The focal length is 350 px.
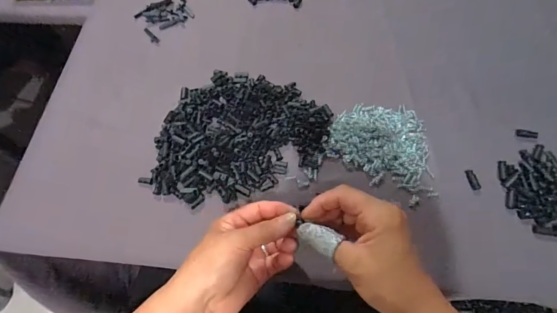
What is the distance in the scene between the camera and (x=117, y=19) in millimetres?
530

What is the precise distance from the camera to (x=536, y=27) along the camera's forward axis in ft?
1.970

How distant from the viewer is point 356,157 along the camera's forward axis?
17.09 inches

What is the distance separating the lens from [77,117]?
0.480 meters

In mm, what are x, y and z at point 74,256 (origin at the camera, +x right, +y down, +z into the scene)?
(-278, 137, 483)

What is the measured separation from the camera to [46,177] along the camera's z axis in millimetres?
455

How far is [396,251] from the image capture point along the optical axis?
0.274 meters

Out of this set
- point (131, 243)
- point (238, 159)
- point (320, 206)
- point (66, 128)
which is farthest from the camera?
point (131, 243)

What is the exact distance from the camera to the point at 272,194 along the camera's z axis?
0.414 m

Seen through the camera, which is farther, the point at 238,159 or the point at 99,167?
the point at 99,167

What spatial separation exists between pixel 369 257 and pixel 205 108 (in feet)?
0.919

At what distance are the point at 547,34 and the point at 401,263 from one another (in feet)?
1.805

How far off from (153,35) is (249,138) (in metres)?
0.237

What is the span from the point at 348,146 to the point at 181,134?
207 mm

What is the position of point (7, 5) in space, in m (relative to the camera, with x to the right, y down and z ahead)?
(-0.449, -0.251, 0.588)

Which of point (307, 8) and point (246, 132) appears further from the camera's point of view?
point (307, 8)

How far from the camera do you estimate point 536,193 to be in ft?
1.328

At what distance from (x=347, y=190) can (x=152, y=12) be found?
43.1 centimetres

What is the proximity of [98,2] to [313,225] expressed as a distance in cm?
49.0

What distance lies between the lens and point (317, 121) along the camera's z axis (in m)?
0.450

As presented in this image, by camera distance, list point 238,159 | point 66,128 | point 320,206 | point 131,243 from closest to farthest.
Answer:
point 320,206 < point 238,159 < point 66,128 < point 131,243

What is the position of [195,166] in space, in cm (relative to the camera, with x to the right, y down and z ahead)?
(-9.8, 1.2, 41.7)

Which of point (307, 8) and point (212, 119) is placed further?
point (307, 8)
